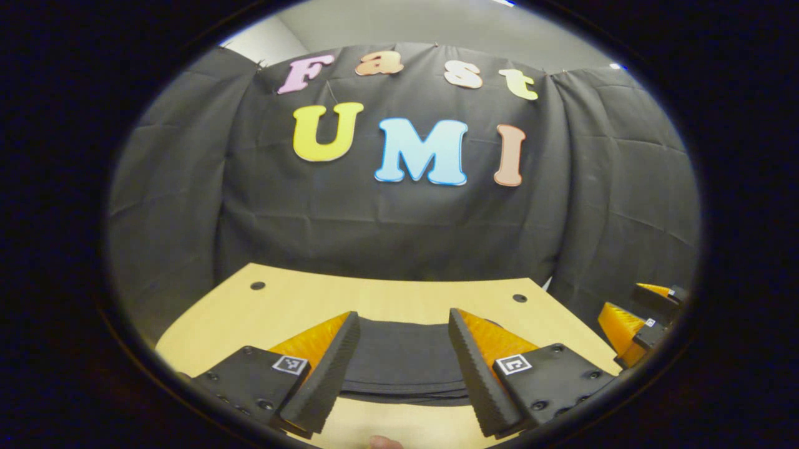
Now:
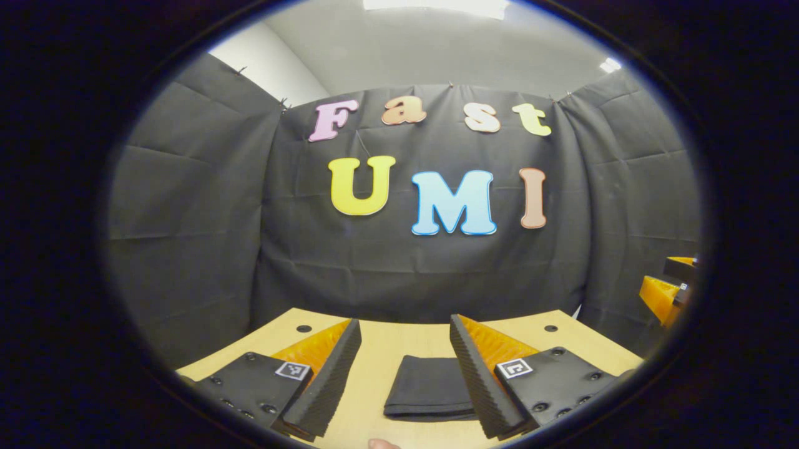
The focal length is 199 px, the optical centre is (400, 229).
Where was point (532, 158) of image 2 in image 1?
[513, 117]
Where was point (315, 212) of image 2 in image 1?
[277, 161]
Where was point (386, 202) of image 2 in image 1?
[349, 148]
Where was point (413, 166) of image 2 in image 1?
[382, 113]
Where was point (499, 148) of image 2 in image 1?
[478, 103]
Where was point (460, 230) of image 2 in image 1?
[427, 178]
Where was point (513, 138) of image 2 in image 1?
[495, 96]
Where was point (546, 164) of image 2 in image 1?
[528, 126]
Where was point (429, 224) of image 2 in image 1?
[393, 170]
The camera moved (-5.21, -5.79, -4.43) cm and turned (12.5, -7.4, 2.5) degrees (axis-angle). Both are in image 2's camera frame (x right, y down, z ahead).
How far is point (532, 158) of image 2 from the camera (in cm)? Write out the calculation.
Match in image 1: (513, 117)
Lens distortion: too large to triangulate
Depth by eye ≈ 69.4 cm
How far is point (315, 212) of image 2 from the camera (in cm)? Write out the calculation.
Match in image 1: (277, 161)
Lens distortion: too large to triangulate
Depth by eye ≈ 81.6 cm
